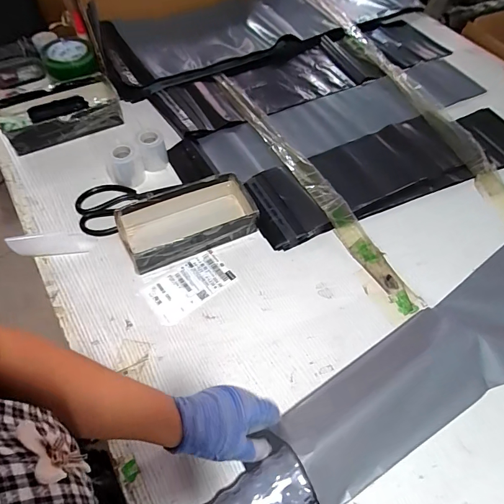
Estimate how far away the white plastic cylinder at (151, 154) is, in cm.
70.6
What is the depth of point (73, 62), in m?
0.771
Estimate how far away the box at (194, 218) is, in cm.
62.5
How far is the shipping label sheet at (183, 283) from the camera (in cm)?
58.8
